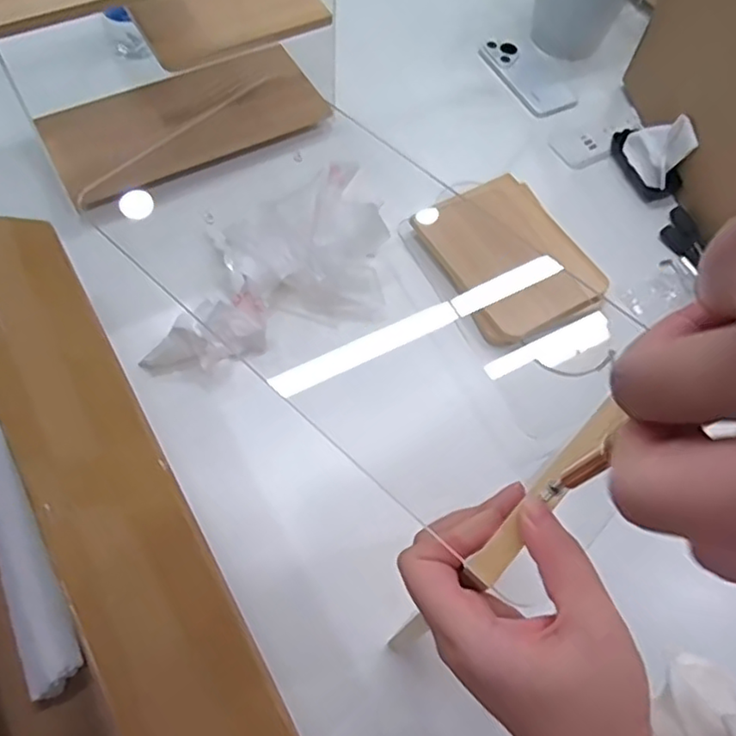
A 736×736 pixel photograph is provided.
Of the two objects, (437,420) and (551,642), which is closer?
(551,642)

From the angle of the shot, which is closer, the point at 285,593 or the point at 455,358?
the point at 285,593

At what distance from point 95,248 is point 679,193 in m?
0.695

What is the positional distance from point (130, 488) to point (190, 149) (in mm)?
443

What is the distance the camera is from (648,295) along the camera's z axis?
28.21 inches

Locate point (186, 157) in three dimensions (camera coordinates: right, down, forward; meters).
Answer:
(-0.210, -0.243, 0.739)

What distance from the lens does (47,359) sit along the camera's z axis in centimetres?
49.1

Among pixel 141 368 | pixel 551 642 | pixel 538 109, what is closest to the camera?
pixel 551 642

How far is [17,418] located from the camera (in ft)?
1.485

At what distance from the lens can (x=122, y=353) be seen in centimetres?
65.2

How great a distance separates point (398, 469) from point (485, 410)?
0.108m

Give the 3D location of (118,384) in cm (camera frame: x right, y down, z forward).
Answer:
(-20.1, 1.4, 51.6)

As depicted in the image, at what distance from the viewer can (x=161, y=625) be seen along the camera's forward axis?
1.351 feet

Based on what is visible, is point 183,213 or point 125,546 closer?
point 125,546

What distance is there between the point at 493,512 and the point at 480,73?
773 millimetres

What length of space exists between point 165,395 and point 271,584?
211 millimetres

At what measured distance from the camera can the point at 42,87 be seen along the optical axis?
0.851m

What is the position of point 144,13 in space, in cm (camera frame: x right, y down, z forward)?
(-23.7, -37.6, 67.9)

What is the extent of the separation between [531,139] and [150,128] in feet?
1.563

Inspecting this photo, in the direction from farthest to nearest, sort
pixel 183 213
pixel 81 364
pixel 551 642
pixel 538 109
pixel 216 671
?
pixel 538 109
pixel 183 213
pixel 81 364
pixel 216 671
pixel 551 642

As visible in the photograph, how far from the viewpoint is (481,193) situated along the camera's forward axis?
29.55 inches

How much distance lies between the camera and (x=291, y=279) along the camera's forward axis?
66.9cm

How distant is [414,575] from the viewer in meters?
0.256
